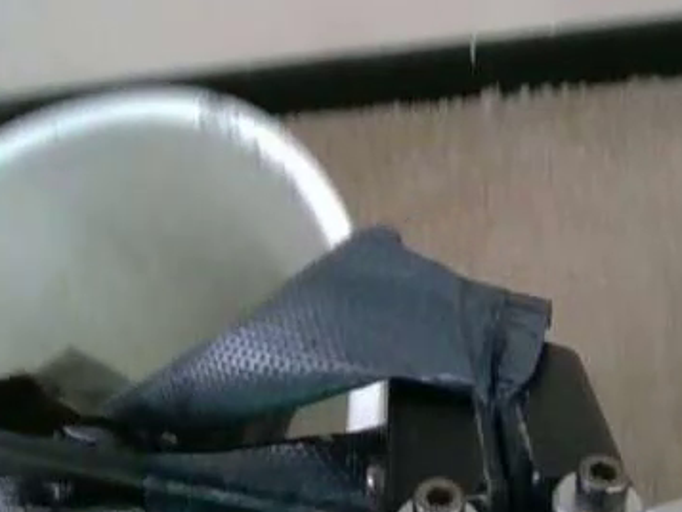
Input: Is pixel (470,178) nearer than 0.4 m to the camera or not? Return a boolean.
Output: false
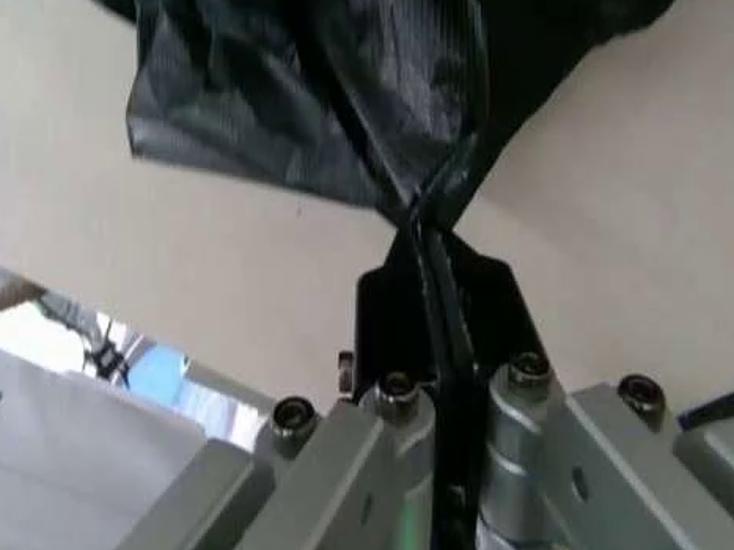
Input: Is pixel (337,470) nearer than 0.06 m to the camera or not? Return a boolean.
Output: false
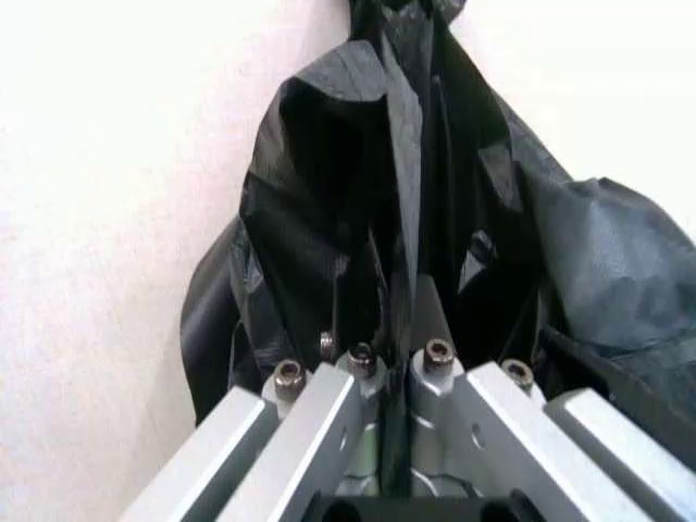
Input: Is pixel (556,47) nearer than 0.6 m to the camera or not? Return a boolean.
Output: true
